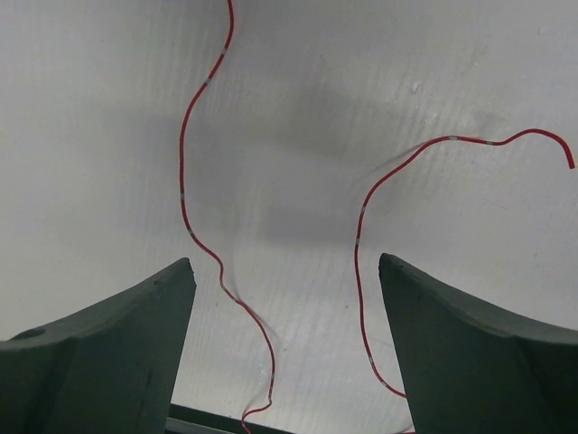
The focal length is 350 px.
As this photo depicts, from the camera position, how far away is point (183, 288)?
0.132 metres

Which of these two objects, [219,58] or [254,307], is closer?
[219,58]

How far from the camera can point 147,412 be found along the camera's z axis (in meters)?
0.099

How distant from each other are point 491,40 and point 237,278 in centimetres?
15.2

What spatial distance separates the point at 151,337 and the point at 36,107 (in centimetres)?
12.6

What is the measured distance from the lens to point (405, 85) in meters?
0.143

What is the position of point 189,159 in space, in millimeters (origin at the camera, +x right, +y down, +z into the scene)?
(-46, -28, 161)

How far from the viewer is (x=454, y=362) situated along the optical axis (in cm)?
8.3

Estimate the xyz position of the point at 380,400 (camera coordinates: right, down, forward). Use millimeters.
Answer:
(53, 106, 207)

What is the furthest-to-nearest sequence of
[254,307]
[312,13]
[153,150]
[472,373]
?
[254,307] > [153,150] > [312,13] > [472,373]

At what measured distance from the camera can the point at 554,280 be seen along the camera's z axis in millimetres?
171

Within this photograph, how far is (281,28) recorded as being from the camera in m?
0.139

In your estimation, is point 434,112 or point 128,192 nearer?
point 434,112

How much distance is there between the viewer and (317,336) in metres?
0.193

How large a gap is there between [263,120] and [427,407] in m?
0.121

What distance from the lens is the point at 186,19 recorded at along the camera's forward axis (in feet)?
0.459

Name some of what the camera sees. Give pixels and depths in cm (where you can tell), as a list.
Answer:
- tabletop (89, 89): 15.3 cm
- loose red wire (182, 181)
